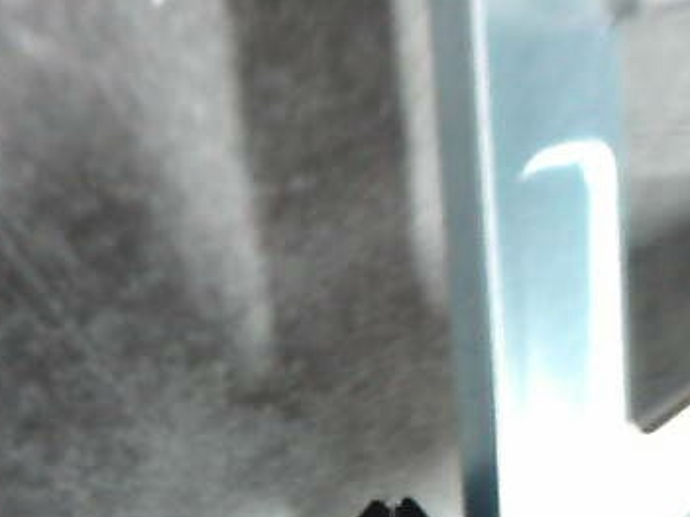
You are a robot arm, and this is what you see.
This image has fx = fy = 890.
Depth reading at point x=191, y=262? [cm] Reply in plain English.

I'd estimate 11.7 cm.

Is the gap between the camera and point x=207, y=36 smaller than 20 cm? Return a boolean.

true

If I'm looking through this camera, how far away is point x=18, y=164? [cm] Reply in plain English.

10.1 cm from the camera.

